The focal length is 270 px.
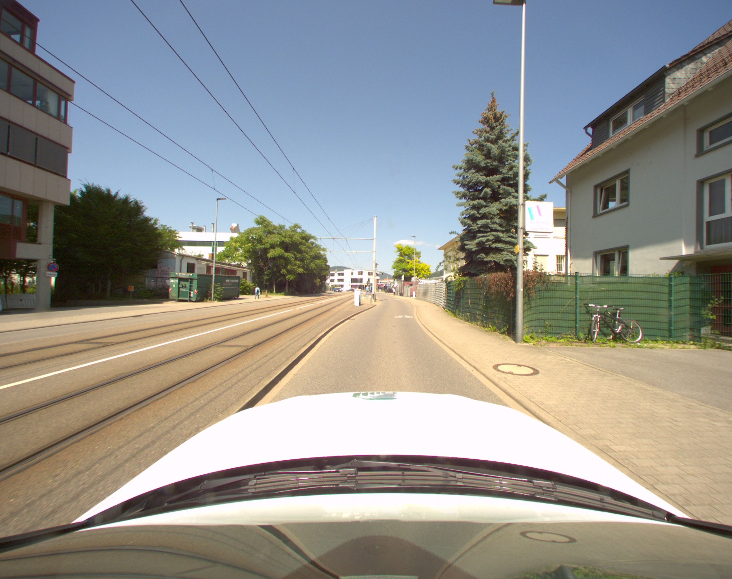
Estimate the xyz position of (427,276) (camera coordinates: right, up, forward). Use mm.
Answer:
(14974, 2881, 72243)

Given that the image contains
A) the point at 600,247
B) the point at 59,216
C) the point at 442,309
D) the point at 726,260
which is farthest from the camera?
the point at 59,216

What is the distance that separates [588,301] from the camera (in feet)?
24.9

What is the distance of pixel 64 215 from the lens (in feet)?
73.1

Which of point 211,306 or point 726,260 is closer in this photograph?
point 726,260

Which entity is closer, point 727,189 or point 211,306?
point 727,189

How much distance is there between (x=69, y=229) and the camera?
20359 millimetres

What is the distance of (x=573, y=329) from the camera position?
298 inches

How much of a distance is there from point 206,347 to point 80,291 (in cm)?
2859

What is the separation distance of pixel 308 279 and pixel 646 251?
171 ft

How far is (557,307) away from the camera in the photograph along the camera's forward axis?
7.63 metres

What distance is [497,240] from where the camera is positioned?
590 inches

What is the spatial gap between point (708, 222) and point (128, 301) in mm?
34247

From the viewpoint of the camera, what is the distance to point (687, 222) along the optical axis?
29.1 feet

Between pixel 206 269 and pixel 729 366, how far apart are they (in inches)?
1512

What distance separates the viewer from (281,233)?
43.6 meters

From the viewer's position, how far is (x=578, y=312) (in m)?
7.59

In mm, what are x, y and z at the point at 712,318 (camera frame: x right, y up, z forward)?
(10437, -919, 8387)

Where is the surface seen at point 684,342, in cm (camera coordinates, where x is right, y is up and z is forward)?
(856, -146, 748)

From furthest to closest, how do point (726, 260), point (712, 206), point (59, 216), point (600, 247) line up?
point (59, 216)
point (600, 247)
point (712, 206)
point (726, 260)

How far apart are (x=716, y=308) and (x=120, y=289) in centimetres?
3639

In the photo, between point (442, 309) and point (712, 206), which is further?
point (442, 309)

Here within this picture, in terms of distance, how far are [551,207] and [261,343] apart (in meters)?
8.28
